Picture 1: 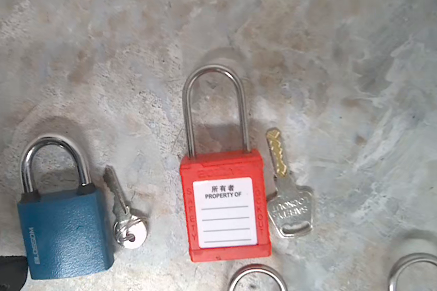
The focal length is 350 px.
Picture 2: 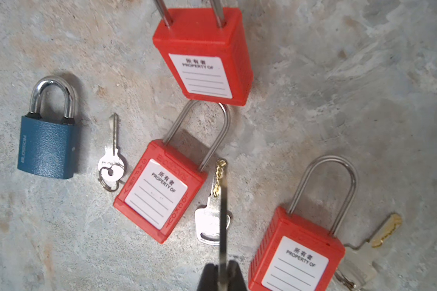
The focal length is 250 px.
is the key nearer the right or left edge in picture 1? Right.
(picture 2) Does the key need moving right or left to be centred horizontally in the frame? Right.
